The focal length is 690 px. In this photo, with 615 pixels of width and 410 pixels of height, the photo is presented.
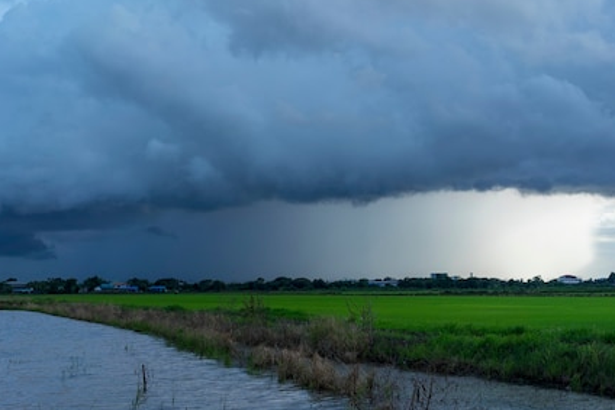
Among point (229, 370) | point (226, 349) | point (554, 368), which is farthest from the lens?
point (226, 349)

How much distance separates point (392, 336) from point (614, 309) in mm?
35894

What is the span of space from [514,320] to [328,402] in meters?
28.8

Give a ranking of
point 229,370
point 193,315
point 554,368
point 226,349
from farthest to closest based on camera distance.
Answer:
point 193,315 > point 226,349 > point 229,370 > point 554,368

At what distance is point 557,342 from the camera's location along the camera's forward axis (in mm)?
26389

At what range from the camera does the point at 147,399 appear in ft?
69.2

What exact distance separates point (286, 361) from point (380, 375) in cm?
365

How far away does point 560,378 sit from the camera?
905 inches

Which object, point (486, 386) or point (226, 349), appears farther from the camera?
point (226, 349)

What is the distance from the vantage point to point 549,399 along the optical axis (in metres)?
20.7

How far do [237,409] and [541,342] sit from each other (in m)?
13.1

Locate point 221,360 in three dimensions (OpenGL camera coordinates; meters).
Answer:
(-4.04, -7.28, -32.08)

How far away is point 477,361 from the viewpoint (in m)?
26.3

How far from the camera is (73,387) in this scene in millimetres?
23980

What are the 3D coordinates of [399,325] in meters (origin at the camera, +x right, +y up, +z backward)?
(5.51, -7.24, -41.21)

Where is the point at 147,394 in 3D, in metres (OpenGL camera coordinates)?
(-5.13, -6.09, -21.89)

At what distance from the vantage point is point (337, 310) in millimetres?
65894

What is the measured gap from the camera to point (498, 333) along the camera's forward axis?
31200 mm

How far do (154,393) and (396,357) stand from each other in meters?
10.8

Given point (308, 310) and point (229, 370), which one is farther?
point (308, 310)

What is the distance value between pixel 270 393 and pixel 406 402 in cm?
486

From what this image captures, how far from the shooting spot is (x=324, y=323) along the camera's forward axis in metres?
33.2

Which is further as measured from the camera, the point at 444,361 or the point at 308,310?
the point at 308,310
